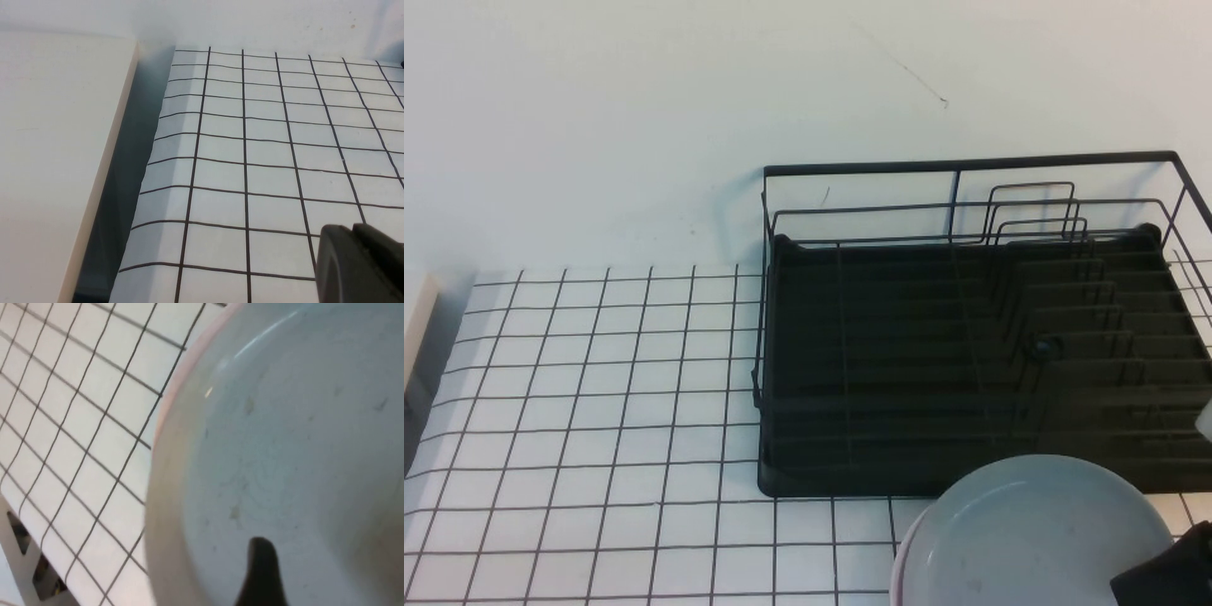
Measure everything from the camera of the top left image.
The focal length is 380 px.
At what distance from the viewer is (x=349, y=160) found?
16.95 inches

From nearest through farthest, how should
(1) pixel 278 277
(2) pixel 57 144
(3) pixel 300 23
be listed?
(1) pixel 278 277, (2) pixel 57 144, (3) pixel 300 23

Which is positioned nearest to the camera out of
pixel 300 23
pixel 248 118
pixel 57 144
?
pixel 57 144

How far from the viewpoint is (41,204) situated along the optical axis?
1.088 feet

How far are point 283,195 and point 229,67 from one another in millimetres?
257

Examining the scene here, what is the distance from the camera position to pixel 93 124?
0.423 meters

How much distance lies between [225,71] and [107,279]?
619mm

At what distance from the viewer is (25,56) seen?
1.730 ft

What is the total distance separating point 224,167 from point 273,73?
0.227 metres

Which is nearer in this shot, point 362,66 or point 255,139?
point 255,139

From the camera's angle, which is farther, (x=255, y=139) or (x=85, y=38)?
(x=85, y=38)

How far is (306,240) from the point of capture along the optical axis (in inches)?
13.56

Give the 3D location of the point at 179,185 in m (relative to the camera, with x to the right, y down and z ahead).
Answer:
(-0.024, 0.030, 0.377)

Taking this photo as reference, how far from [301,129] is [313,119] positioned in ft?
0.090

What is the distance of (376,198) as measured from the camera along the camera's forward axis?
0.390 m

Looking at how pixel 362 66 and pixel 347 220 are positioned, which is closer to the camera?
pixel 347 220

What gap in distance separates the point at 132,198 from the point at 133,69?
331mm

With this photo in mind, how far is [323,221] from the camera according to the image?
1.201 ft

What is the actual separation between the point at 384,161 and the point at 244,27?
0.934 ft

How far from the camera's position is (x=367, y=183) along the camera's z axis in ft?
1.328

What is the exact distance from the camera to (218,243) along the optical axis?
330 millimetres

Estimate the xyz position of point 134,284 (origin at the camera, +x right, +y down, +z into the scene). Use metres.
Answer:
(-0.054, 0.101, 0.300)

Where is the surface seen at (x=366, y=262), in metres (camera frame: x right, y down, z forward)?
(0.038, 0.025, 0.091)
